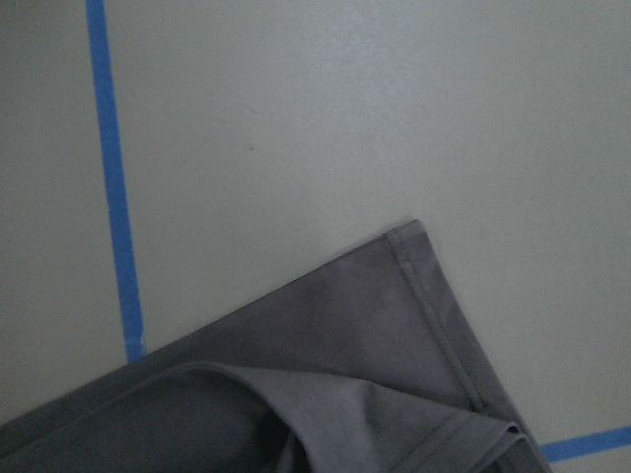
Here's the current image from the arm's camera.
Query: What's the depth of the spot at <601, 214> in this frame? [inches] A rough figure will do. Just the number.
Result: 10
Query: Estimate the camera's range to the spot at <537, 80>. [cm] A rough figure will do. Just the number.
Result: 27
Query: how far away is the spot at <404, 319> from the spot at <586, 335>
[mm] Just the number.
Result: 104
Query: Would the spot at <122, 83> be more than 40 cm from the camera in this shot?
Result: Nope
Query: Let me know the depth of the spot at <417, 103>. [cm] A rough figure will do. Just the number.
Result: 26
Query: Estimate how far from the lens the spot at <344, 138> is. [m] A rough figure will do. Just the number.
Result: 0.26
